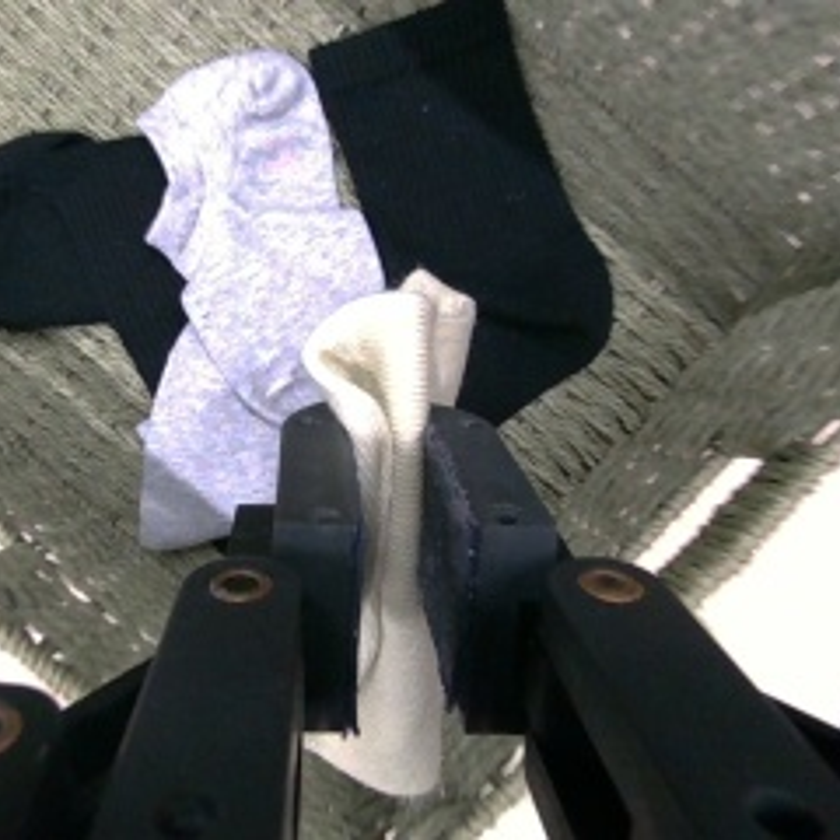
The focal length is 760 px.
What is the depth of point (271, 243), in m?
0.278
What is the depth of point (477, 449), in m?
0.094
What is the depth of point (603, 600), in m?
0.071
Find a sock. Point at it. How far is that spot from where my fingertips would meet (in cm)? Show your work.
Where the fingertips would meet: pixel (373, 478), depth ≈ 11.2 cm
Sock: pixel (421, 82), depth ≈ 28.0 cm
Forward = object depth - fingertip depth = 28.0 - 11.2 = 16.8 cm
Right of the fingertips ≈ 3.2 cm
Down from the fingertips ≈ -13.4 cm
Straight-line distance = sqrt(forward^2 + right^2 + down^2) = sqrt(16.8^2 + 3.2^2 + (-13.4)^2) = 21.7 cm
